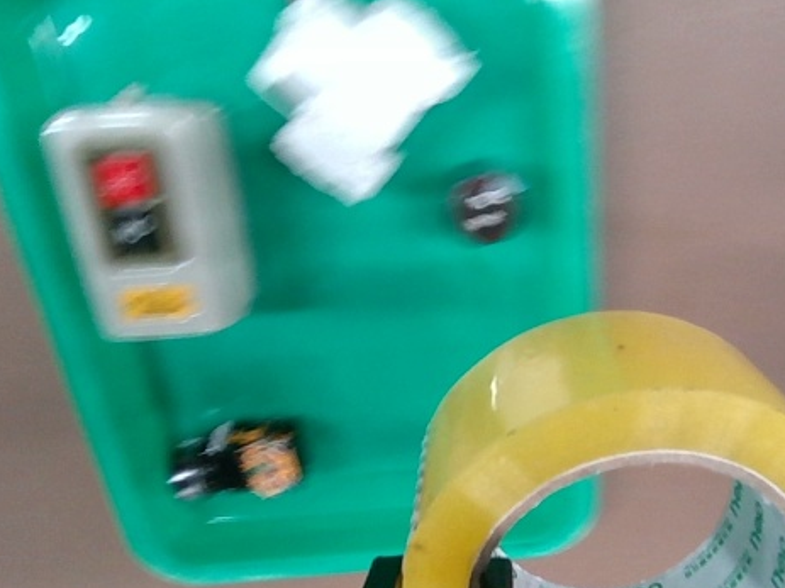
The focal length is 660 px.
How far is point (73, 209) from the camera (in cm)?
26.7
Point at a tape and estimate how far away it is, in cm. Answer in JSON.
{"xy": [592, 393], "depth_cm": 12.6}
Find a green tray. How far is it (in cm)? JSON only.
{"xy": [378, 305], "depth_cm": 34.3}
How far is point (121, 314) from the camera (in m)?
0.29
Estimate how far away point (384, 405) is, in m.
0.37
